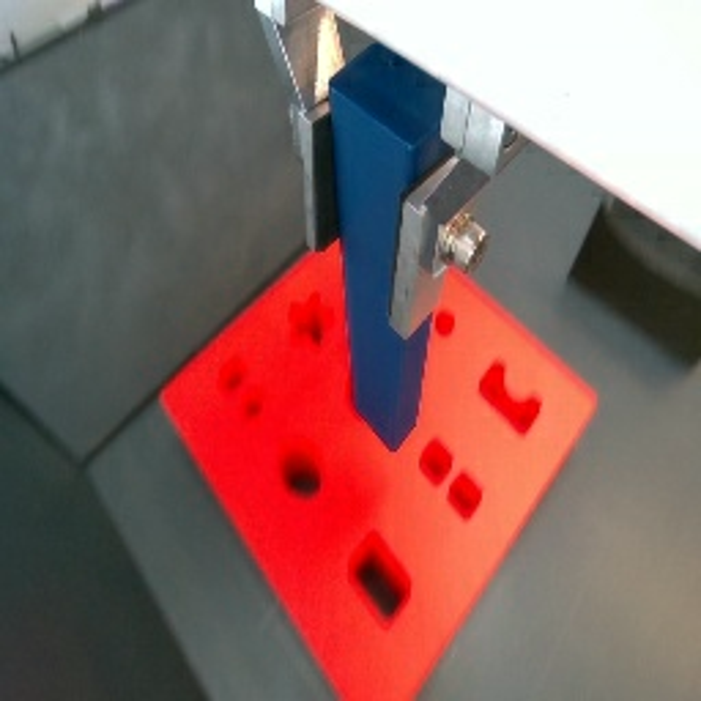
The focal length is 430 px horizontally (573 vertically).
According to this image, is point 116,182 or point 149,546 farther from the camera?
point 116,182

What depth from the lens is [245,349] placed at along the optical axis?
1.108 feet

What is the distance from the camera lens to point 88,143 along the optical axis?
1.115 ft

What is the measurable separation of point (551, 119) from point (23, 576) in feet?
0.938

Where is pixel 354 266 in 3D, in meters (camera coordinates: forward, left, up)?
(0.164, -0.005, 0.025)

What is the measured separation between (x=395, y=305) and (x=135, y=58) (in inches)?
13.29

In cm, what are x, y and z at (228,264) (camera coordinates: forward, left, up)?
(40.4, 10.7, 6.3)

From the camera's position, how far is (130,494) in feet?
1.123

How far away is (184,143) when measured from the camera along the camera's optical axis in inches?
14.83

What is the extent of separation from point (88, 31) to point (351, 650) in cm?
39.3

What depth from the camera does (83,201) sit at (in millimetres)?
340

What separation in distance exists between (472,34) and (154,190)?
1.149ft

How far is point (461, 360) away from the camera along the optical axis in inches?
12.86

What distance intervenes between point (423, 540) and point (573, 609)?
0.122 m

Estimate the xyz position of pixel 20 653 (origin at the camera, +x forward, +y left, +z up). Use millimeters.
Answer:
(199, 150, -105)

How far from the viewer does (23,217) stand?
0.321m

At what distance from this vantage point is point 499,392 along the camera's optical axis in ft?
1.071

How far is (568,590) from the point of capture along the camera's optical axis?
302 mm

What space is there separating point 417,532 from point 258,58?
34.8cm

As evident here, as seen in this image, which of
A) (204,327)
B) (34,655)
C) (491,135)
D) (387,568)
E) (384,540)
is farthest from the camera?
(204,327)

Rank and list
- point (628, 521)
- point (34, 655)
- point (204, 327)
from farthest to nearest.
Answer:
point (204, 327)
point (628, 521)
point (34, 655)

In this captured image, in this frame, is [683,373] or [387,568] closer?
[387,568]

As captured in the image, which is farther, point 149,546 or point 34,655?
point 149,546
